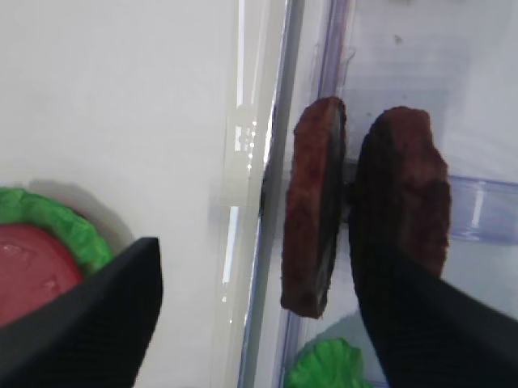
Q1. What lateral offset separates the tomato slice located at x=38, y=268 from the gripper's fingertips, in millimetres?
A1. Left 110 millimetres.

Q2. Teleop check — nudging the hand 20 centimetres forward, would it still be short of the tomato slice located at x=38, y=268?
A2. No.

